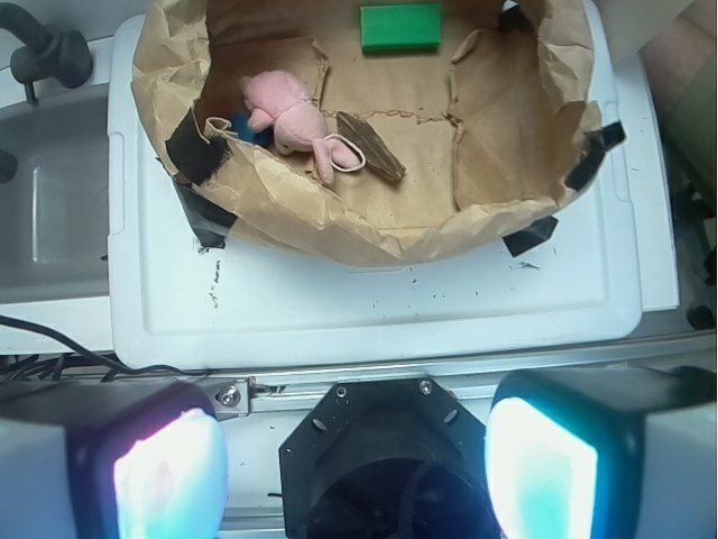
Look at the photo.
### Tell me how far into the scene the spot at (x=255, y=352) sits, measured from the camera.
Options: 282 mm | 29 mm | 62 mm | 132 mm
282 mm

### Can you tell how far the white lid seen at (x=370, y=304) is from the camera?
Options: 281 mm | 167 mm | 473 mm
281 mm

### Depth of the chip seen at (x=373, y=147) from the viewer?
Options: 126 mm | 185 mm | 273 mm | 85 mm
273 mm

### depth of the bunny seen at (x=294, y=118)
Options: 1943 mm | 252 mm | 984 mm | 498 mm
252 mm

